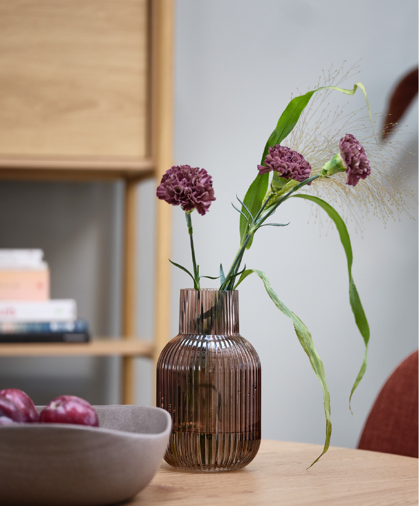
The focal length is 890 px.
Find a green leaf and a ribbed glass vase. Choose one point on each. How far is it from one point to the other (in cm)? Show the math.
Green leaf: pixel (352, 287), depth ≈ 106.8 cm
Ribbed glass vase: pixel (211, 386), depth ≈ 100.3 cm
Offset in the image plane ≈ 20.1 cm
Depth offset = 106.8 − 100.3 = 6.5 cm
Straight-line distance = √(offset in the image plane² + depth offset²) = √(20.1² + 6.5²) = 21.1 cm
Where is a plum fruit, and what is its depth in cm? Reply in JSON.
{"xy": [69, 412], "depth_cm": 87.6}
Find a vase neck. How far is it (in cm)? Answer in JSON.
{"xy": [208, 312], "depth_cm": 103.7}
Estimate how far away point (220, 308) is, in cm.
103.6
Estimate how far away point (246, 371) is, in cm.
101.9
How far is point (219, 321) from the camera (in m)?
1.035
